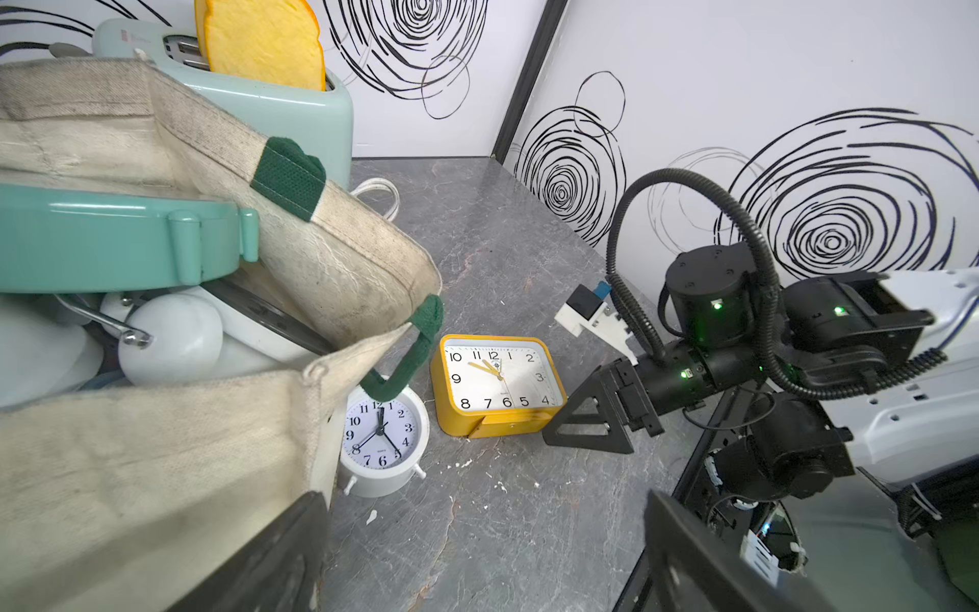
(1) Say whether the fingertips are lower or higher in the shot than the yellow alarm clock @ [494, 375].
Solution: lower
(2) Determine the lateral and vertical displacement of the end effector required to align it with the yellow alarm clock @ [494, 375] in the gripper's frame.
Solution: right: 1.0 cm / down: 15.7 cm
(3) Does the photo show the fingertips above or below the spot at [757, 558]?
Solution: above
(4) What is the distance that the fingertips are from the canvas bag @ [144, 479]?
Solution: 10.4 cm
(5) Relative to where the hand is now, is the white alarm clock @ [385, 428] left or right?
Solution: left
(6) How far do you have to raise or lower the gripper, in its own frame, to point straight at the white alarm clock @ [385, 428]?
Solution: down: 14.2 cm
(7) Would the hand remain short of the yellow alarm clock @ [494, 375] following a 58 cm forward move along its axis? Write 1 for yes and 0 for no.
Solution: 0
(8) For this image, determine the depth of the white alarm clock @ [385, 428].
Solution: 31.0 cm
